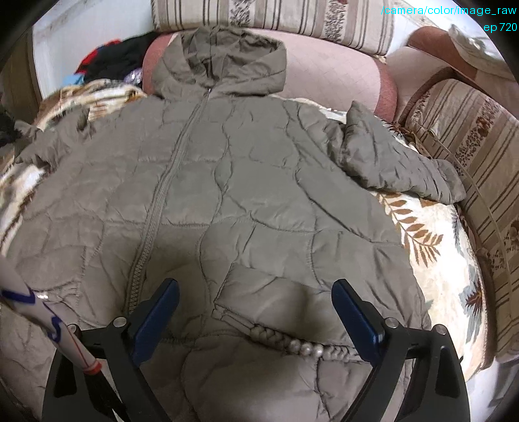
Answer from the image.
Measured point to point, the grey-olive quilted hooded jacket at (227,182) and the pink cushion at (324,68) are 19 in apart.
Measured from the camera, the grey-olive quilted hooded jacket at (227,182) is 9 in away.
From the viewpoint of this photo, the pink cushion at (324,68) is 16 in away.
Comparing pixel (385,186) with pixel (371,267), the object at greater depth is pixel (385,186).
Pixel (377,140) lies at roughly 11 in from the camera.
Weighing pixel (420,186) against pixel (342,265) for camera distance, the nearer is pixel (342,265).
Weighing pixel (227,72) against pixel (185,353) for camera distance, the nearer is pixel (185,353).
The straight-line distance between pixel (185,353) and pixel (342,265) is 7 in.
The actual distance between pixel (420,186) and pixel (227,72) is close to 19 in.
